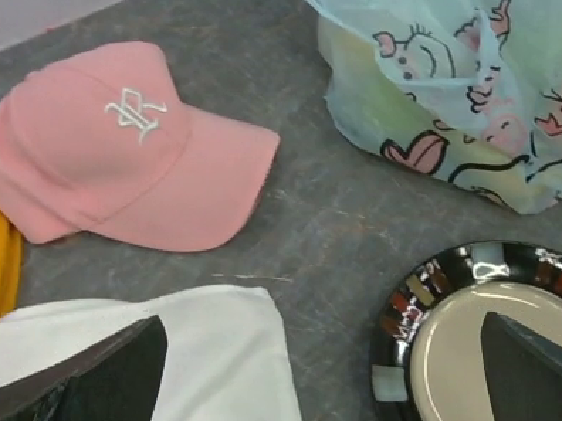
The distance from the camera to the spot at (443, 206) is 49.9 centimeters.
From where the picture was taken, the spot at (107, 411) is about 10.9 centimeters away.
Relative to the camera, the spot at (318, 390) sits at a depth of 41.7 centimeters.
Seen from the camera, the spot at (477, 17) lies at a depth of 44.0 centimeters.
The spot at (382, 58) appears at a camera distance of 45.0 centimeters.
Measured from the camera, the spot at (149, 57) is 50.4 centimeters away.
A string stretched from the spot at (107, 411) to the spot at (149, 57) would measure 43.7 centimeters.
